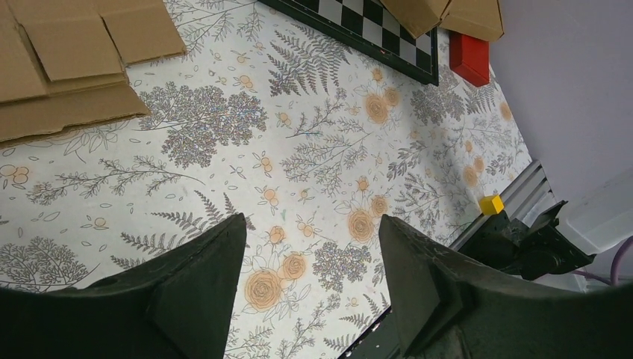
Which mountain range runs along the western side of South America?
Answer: The Andes
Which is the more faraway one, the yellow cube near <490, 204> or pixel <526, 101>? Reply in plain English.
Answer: Pixel <526, 101> is farther.
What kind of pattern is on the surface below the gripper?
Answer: Flowers and leafy sprigs
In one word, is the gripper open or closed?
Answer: Open
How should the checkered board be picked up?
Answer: Clear its top, then grip its edges
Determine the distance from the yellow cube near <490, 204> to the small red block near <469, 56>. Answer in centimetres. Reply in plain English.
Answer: Approximately 27.0 centimeters.
